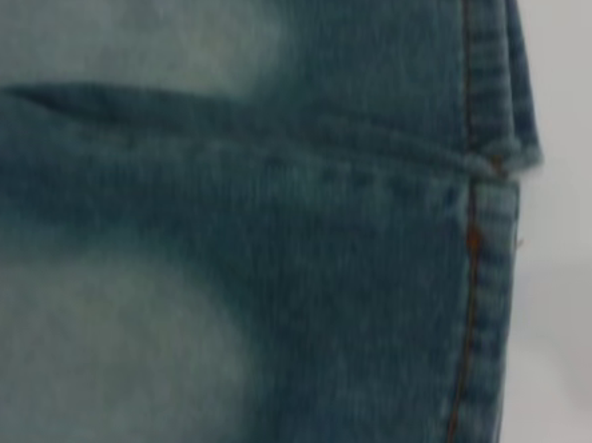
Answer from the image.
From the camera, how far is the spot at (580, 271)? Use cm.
27.4 centimetres
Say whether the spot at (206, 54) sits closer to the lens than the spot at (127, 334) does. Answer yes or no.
No
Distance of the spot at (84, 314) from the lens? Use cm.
26.5 centimetres
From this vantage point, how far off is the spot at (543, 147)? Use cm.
29.4 centimetres
